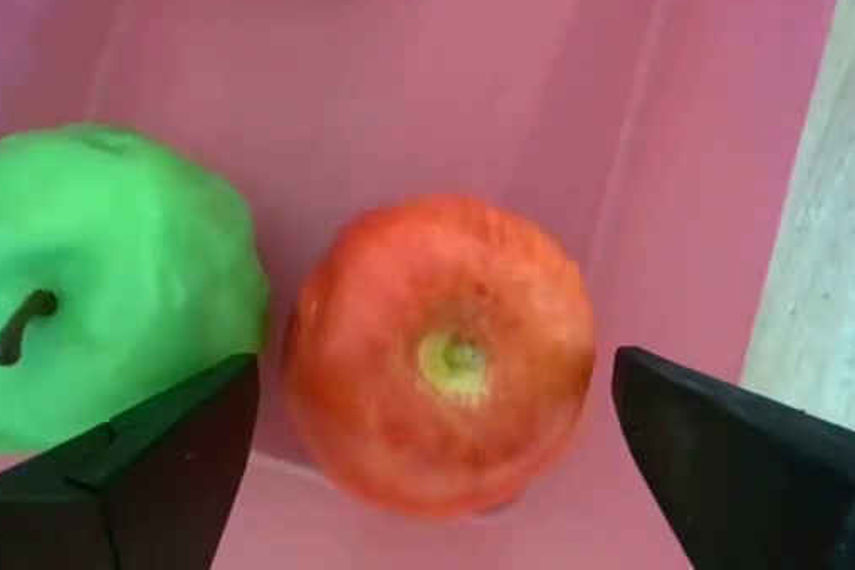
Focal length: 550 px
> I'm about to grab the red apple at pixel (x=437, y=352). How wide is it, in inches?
Approximately 2.4 in
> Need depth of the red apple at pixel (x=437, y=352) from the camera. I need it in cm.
Approximately 10.0 cm
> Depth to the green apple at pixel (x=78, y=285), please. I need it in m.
Approximately 0.096 m
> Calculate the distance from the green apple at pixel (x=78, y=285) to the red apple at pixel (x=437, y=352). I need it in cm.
Approximately 6.5 cm
